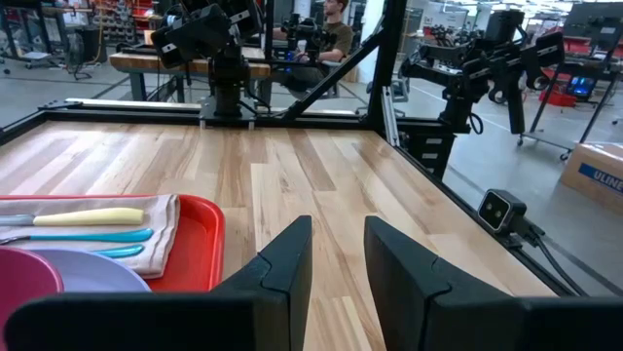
From where the picture was taken, point <143, 276> is about 29 centimeters away.
From where the picture was taken, point <303, 201> is about 46 centimeters away.
From where the picture was taken, point <371, 151> is about 68 centimeters away.
From where the picture was taken, point <340, 292> is about 31 centimeters away.
From where the picture was taken, point <318, 217> is about 43 centimeters away.
From where the picture was taken, point <202, 318> is about 3 centimeters away.
Point <55, 132> lies at roughly 61 centimeters from the camera.
